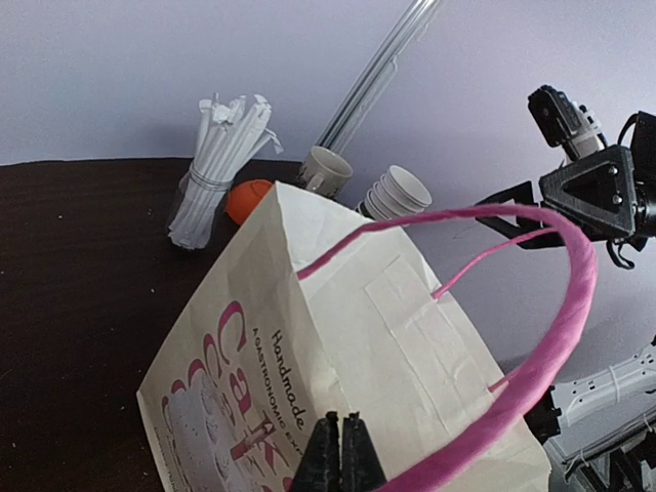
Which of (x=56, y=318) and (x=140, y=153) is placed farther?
(x=140, y=153)

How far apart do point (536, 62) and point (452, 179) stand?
0.32 metres

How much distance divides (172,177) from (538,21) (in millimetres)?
796

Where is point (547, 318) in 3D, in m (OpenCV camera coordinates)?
(0.436, 0.129, 0.618)

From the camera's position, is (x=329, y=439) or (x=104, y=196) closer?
(x=329, y=439)

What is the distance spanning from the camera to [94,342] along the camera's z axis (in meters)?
0.30

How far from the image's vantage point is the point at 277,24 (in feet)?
1.71

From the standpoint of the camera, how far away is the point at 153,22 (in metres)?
0.38

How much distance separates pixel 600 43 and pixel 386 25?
475mm

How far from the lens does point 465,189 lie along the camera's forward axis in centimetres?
69.6

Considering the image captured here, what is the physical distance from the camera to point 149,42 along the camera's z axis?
15.90 inches

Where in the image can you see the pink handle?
(576, 308)

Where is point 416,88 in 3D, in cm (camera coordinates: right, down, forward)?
(18.3, -38.9, 72.3)

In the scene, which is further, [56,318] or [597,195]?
[56,318]

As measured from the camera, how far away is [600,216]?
0.18 meters

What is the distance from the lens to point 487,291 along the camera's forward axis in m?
0.69

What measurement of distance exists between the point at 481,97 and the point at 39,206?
2.687 ft

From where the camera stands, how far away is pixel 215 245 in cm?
51.0
